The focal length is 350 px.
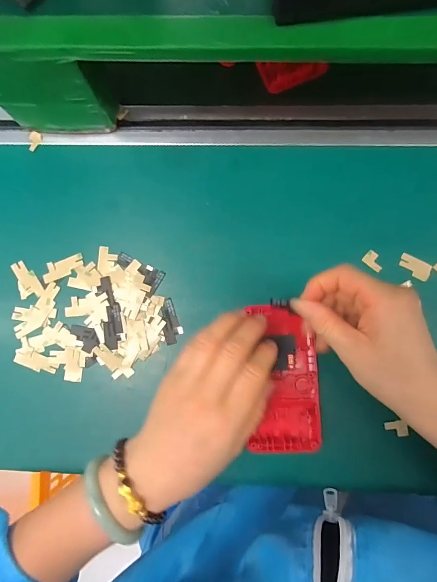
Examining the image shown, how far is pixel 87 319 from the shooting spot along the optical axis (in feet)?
1.035

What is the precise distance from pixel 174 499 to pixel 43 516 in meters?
0.121

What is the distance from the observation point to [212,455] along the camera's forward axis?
0.220 metres

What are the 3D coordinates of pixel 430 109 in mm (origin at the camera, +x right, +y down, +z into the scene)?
(191, -164, 311)

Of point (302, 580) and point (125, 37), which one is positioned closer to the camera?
point (302, 580)

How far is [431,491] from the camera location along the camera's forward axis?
0.273 meters

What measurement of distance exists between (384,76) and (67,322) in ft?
1.453

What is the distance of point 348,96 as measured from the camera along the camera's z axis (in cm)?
43.0

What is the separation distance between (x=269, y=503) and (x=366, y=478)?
8.8 centimetres

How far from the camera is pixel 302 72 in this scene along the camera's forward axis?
319mm

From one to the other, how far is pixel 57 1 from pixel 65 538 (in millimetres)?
390

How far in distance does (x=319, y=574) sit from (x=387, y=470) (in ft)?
0.424

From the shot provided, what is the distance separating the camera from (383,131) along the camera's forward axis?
0.318 meters

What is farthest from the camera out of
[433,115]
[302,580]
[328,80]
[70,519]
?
[328,80]

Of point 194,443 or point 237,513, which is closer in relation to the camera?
point 194,443

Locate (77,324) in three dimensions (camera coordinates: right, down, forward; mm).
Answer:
(-128, 31, 316)

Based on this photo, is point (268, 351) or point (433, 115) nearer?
point (268, 351)

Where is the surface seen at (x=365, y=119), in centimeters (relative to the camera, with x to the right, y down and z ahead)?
(13.6, -16.0, 32.1)

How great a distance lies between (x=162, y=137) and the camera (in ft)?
1.088

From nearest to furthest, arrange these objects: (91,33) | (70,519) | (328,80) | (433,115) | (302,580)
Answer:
(302,580) → (91,33) → (70,519) → (433,115) → (328,80)

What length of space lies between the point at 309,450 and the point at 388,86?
0.413 metres

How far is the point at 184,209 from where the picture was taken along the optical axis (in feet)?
1.953

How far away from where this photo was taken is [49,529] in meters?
0.268
